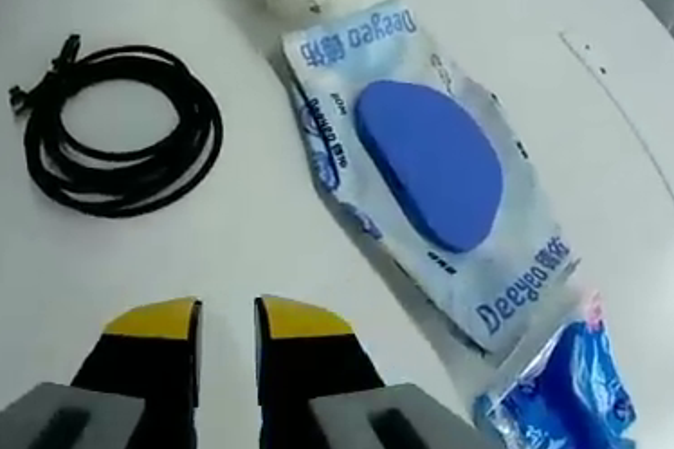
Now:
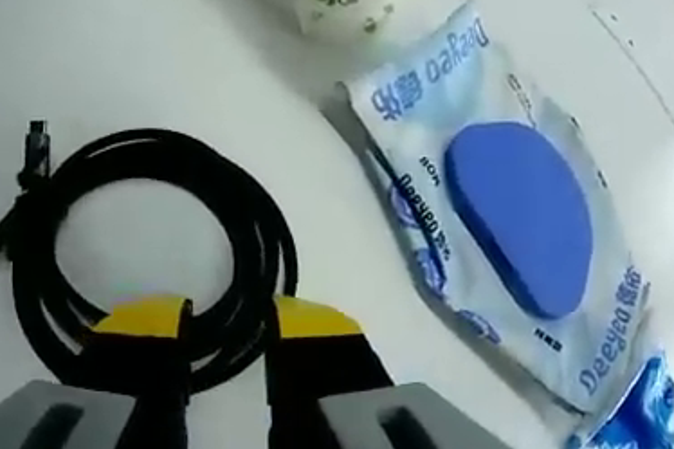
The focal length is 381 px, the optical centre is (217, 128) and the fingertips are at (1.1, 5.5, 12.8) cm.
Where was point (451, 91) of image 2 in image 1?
[371, 56]
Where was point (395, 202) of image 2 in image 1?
[304, 117]
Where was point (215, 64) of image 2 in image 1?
[200, 23]
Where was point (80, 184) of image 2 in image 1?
[90, 75]
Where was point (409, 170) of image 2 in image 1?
[319, 97]
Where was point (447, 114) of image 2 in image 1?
[364, 70]
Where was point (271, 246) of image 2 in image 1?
[205, 122]
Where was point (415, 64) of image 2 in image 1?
[339, 30]
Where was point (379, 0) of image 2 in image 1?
out of view
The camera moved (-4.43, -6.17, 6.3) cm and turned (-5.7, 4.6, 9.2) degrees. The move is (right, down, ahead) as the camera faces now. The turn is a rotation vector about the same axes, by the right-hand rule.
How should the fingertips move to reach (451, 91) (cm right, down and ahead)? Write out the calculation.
Same point in image 1: (371, 56)
Lens distortion: too large to triangulate
Estimated depth ≈ 15.7 cm
Right of the camera ≈ 11.2 cm
Down from the camera ≈ -1.8 cm
From the fingertips = (right, down, depth) - fingertips = (11.2, -1.8, 15.7) - (1.1, 5.5, 12.8) = (10.1, -7.3, 2.9) cm
Would closing now pinch that exact spot? no
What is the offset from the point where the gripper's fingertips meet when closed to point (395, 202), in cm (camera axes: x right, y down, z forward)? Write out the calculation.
Same point in image 1: (304, 117)
Lens distortion: significant, but it mostly cancels in the depth
Corrected for the turn = (304, 117) rotated by (5.7, -4.6, -9.2) degrees = (267, 68)
Shift in y = 68 - 202 = -134 px
Pixels from centre = 68 - 128 = -60 px
Depth = (focal length × move down - pixels from centre × move ahead) / shift = (381 × (-6.17) - (-60) × 6.3) / (-134) = (-2350.77 - (-378)) / (-134) = -1972.77 / (-134) = 14.7 cm
Right of the camera ≈ 7.6 cm
Down from the camera ≈ 3.2 cm
From the fingertips = (right, down, depth) - fingertips = (7.6, 3.2, 14.7) - (1.1, 5.5, 12.8) = (6.5, -2.3, 1.9) cm
Would closing now pinch that exact spot? no
